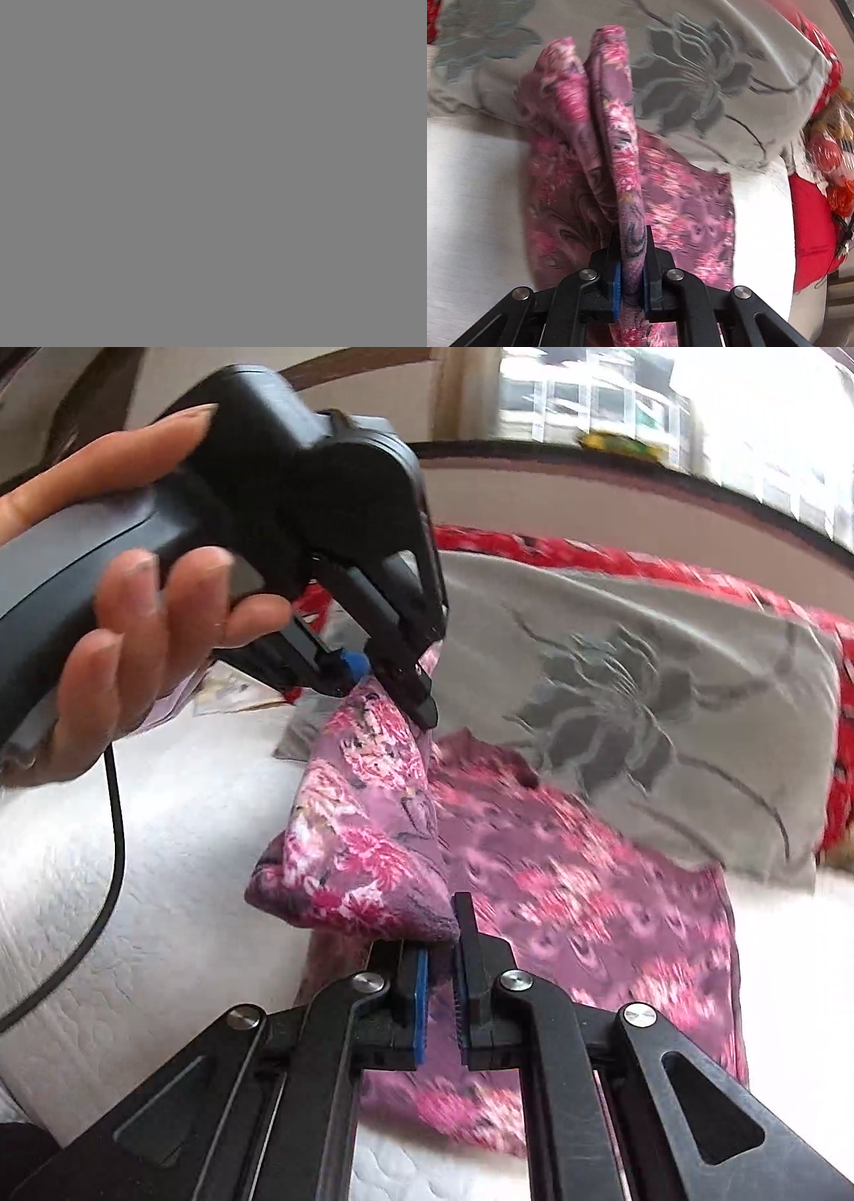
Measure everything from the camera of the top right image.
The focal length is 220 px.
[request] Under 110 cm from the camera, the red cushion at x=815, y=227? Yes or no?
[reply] Yes.
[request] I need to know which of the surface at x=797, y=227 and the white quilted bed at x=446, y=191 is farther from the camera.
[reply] surface at x=797, y=227
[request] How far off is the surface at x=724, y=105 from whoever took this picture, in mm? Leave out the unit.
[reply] 270
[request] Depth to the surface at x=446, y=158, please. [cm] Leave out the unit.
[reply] 19.1
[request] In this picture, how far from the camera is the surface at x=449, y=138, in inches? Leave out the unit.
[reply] 7.9
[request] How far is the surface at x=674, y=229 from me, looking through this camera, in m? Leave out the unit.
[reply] 0.254
